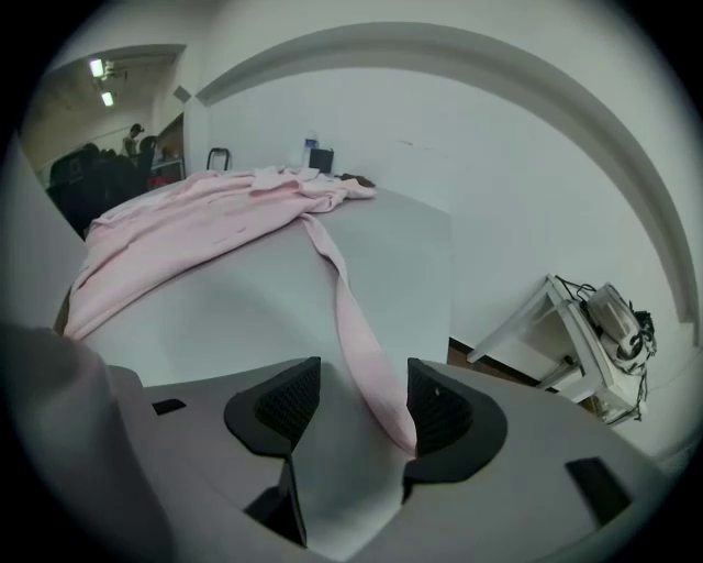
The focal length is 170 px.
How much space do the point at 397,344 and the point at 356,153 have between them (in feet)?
2.858

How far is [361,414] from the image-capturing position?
0.097m

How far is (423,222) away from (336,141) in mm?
663

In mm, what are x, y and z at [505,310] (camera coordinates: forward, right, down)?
(708, 789, 161)

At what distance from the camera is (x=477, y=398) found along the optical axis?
0.046 metres

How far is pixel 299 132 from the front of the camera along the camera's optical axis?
2.425 feet

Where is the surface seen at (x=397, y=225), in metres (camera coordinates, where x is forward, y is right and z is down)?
(0.374, 0.092, -0.128)

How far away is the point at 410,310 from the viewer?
179 millimetres

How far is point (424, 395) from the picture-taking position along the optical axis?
7.0 cm

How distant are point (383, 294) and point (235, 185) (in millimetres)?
492

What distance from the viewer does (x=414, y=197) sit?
687 mm

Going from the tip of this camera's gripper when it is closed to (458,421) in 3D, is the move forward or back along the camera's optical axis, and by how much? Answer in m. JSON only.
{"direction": "back", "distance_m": 0.060}

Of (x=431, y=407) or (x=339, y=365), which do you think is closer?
(x=431, y=407)

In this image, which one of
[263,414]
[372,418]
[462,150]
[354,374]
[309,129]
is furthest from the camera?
[309,129]

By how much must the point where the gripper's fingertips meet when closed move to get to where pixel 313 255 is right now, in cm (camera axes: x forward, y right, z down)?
(11.2, -5.2, -8.6)

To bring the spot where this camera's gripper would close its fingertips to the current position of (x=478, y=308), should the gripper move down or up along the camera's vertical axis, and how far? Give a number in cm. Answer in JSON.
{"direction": "down", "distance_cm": 10.0}

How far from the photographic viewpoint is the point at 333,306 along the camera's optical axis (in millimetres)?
163

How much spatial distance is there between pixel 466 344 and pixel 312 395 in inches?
46.50

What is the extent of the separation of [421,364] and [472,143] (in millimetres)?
800

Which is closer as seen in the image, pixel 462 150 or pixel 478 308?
pixel 462 150

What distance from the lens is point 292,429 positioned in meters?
0.064

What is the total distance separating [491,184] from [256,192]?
2.650 feet

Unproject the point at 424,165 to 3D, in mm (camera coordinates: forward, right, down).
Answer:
(594, 282, -486)

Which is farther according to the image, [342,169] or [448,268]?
[342,169]

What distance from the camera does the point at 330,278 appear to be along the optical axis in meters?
0.192

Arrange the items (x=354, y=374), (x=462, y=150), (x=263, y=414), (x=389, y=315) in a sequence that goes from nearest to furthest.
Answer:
(x=263, y=414), (x=354, y=374), (x=389, y=315), (x=462, y=150)

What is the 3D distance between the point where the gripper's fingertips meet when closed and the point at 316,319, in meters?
0.054
